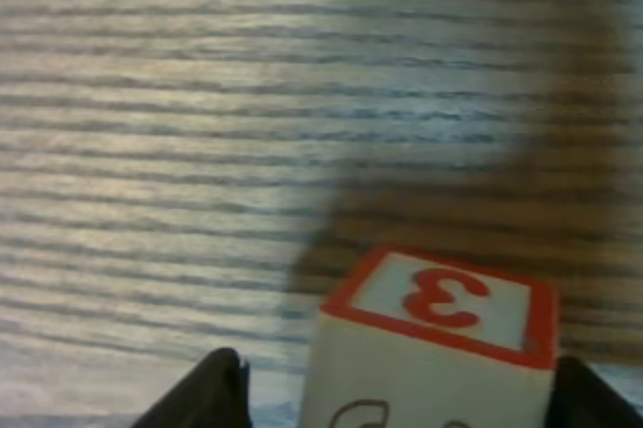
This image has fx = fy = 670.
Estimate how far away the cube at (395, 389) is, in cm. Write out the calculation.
Real size: about 2.9 cm
Edges: (308, 376), (543, 413)
Size in the image = sqrt((543 - 308)^2 + (413 - 376)^2) = 238 px
Distance from the camera = focal length * real size / size in the image = 670 * 2.9 / 238 = 8.2 cm
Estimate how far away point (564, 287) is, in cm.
10.7
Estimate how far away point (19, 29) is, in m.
0.121
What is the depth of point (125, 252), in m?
0.123
